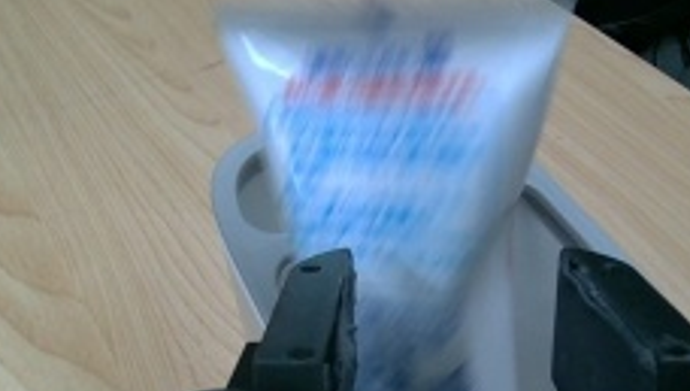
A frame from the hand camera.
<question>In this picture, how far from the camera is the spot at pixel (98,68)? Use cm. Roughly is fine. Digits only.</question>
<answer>38</answer>
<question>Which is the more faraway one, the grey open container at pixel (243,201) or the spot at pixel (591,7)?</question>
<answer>spot at pixel (591,7)</answer>
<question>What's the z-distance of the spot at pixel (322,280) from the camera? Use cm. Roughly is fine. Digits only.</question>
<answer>9</answer>
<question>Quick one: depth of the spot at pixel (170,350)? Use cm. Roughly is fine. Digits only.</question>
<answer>25</answer>
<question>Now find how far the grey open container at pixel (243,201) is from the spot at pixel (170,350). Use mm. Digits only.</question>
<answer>122</answer>
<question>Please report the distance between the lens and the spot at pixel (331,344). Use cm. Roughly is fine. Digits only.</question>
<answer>8</answer>
